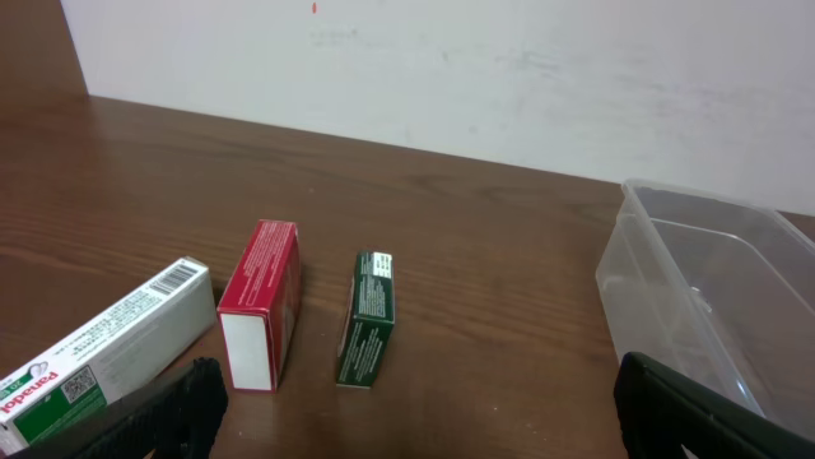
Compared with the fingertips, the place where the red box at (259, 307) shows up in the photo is higher.
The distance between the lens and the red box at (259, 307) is 8.8 inches.
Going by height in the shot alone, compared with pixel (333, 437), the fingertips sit higher.
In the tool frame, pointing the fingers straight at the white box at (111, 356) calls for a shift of 6.3 inches left and 3.3 inches down.
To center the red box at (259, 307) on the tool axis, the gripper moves 3.2 inches left and 2.5 inches down.
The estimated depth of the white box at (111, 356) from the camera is 8.6 inches.
